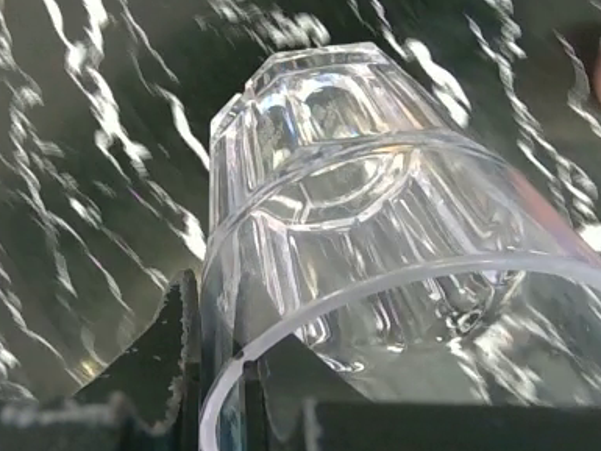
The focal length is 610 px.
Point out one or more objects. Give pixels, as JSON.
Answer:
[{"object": "clear glass cup", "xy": [398, 222]}]

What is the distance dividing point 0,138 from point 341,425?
0.415m

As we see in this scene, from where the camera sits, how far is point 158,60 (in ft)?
1.224

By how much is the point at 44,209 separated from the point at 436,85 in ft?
0.871

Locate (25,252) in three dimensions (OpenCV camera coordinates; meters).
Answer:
(-0.192, 0.019, 0.410)

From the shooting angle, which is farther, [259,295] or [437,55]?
[437,55]

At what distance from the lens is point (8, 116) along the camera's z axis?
391mm

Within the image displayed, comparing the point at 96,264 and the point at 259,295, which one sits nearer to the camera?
the point at 259,295

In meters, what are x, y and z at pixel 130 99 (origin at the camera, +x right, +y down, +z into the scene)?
(-0.109, -0.081, 0.380)

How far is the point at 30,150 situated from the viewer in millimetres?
394

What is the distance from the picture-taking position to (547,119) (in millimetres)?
357

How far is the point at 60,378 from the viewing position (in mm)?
428

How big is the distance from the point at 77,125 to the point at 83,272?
0.100 m

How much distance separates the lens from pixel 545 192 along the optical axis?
365 mm

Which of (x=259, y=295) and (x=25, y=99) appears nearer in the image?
(x=259, y=295)

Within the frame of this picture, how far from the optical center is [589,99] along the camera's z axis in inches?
13.88

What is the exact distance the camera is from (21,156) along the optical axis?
396 mm

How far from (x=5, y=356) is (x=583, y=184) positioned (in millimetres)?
400
